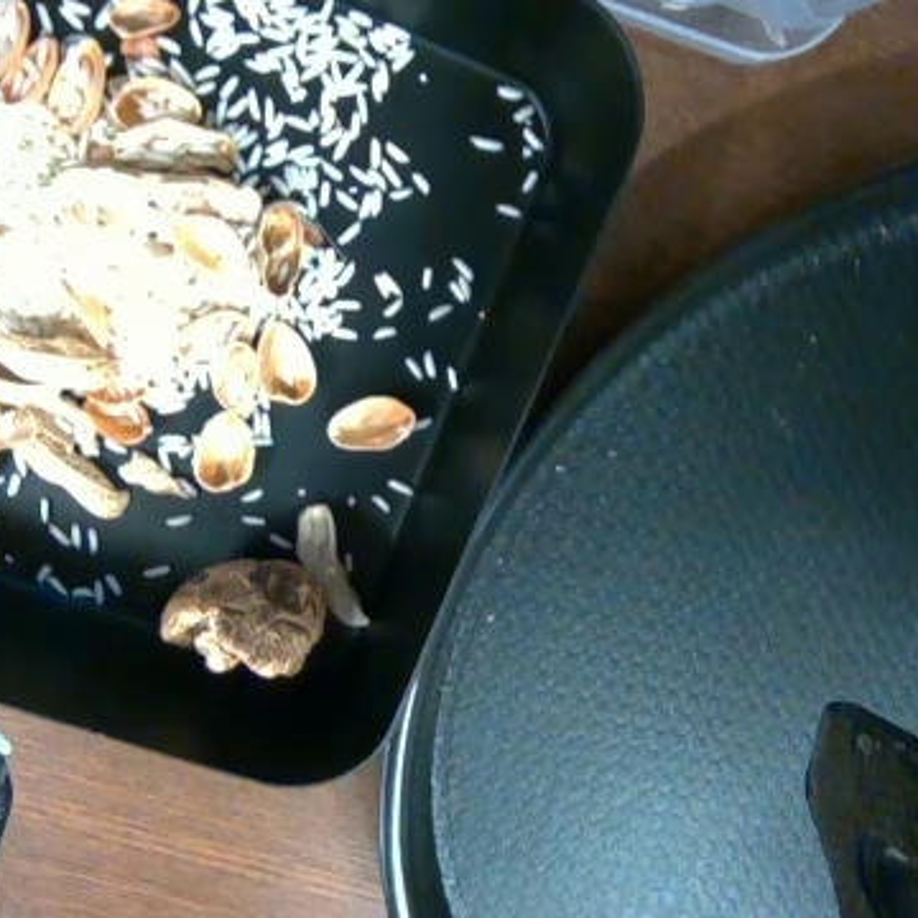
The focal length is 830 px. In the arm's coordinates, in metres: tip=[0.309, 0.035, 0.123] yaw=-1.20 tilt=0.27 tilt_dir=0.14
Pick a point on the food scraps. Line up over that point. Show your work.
Food scraps: pixel (82, 256)
Spot straight below the gripper: (382, 497)
Offset right in the picture ≈ -0.071 m
Offset up in the picture ≈ 0.061 m
Picture right, in the arm's axes = (cos(yaw), sin(yaw)) = (cos(-1.20), sin(-1.20)) = (0.362, -0.932)
Picture up, in the arm's axes = (-sin(yaw), cos(yaw)) = (0.932, 0.362)
Move = offset right × picture right + offset up × picture up = -0.071 × (0.362, -0.932) + 0.061 × (0.932, 0.362) = (0.031, 0.088) m
Target = tip + move = (0.309, 0.035) + (0.031, 0.088) = (0.340, 0.123) m
Distance to move = √(0.031² + 0.088²) = 0.093 m
Lined up before the move (within 0.02 m)? 0.093 ≥ 0.02, so no
